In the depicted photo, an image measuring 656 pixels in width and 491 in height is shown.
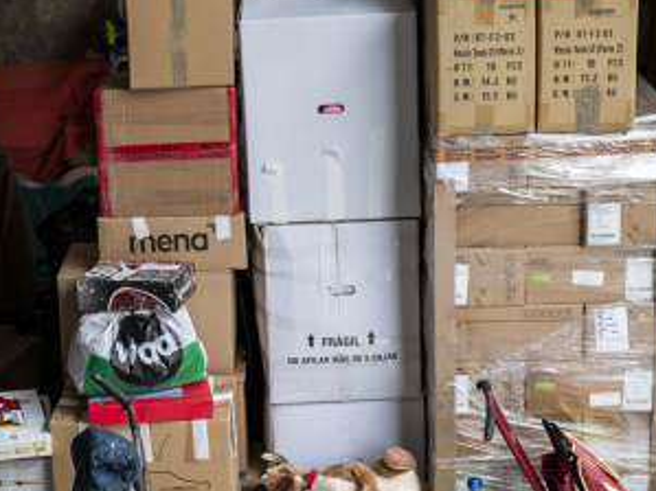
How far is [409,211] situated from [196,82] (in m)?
0.83

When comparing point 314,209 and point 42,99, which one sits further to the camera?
point 42,99

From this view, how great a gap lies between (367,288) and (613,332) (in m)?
0.81

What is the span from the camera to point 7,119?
6.39m

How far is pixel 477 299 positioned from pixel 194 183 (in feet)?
3.30

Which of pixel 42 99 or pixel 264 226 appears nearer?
pixel 264 226

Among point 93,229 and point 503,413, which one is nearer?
point 503,413

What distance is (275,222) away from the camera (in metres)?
4.83

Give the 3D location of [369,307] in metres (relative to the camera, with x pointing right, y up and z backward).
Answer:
(0.14, -0.21, -4.93)

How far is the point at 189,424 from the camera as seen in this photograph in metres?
4.57

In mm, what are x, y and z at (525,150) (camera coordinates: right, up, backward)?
(613, 297, -4583)

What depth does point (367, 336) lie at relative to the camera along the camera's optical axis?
4.96 m

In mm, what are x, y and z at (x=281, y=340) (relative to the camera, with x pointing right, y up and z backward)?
(-158, -326, -4941)

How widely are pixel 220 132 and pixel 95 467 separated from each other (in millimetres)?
1627

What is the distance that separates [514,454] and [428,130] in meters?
1.08

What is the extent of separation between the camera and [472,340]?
4.77 m

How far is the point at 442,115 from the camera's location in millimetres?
4544

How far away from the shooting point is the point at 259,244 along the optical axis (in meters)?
4.85

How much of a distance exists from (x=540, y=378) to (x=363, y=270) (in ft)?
2.23

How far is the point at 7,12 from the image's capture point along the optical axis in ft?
21.3

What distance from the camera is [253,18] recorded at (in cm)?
467
